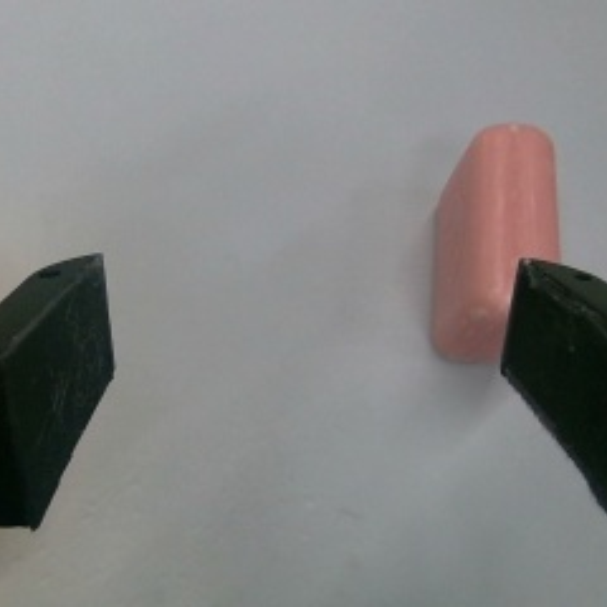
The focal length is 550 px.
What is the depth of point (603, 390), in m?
0.080
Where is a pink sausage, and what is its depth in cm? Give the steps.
Location: (499, 226)
Endpoints: (491, 359), (502, 124)
Size in pixels = sqrt((502 - 491)^2 + (359 - 124)^2) = 235 px
Physical size ≈ 8.4 cm
Depth = focal length * physical size / size in pixels = 550 * 8.4 / 235 = 19.7 cm
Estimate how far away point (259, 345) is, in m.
0.217
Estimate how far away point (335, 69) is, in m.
0.271
